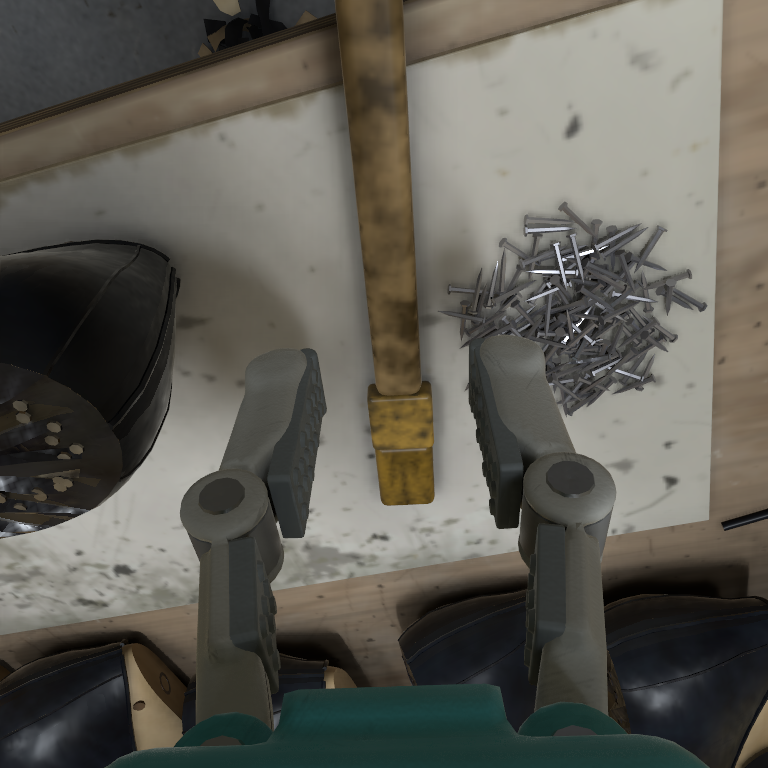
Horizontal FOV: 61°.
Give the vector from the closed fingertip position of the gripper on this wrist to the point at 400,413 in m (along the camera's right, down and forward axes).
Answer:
(0.004, 0.006, 0.110)

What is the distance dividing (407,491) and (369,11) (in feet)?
0.549

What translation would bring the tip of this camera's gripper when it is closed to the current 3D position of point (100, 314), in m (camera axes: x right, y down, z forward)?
(-0.068, -0.021, 0.031)

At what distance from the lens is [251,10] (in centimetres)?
62.1

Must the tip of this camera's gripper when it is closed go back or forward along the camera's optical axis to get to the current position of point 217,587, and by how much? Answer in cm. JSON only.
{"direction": "back", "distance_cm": 3.6}

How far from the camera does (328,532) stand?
0.948ft

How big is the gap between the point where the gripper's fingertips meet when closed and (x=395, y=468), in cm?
13.2

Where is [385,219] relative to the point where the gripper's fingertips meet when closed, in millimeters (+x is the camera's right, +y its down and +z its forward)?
(-2, -51, 63)

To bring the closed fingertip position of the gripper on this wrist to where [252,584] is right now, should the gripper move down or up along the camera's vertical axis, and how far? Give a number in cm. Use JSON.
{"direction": "down", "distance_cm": 2.1}

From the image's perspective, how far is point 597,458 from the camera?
0.850ft

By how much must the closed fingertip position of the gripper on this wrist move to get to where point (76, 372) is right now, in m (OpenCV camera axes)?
(-0.068, -0.007, 0.020)

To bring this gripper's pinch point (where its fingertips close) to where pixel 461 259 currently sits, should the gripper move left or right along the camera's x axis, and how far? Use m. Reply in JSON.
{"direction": "right", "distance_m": 0.022}

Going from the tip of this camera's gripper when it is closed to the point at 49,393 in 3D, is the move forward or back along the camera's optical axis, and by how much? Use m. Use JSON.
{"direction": "forward", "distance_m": 0.018}

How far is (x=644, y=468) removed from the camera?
26.2 centimetres

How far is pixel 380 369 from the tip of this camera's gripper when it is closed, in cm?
9.8

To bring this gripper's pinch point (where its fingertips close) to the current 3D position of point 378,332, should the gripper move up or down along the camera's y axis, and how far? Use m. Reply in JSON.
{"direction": "up", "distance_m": 0.021}

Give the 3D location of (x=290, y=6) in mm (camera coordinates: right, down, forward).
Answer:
(-89, -359, 619)

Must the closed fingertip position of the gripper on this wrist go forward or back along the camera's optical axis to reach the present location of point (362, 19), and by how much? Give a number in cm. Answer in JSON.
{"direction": "forward", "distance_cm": 3.2}
